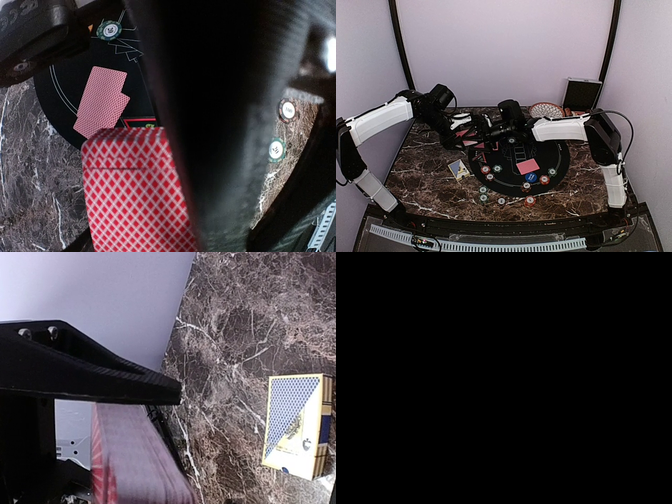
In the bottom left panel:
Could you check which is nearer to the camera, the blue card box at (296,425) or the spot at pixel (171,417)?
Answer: the blue card box at (296,425)
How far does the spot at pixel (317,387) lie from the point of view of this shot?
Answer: approx. 18.2 centimeters
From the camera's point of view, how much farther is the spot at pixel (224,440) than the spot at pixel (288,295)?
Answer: approx. 8.6 centimeters
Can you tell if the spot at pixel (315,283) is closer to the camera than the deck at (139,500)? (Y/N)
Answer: N
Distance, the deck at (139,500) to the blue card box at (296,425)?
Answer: approx. 19.8 centimeters
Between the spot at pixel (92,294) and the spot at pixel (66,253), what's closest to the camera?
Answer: the spot at pixel (66,253)
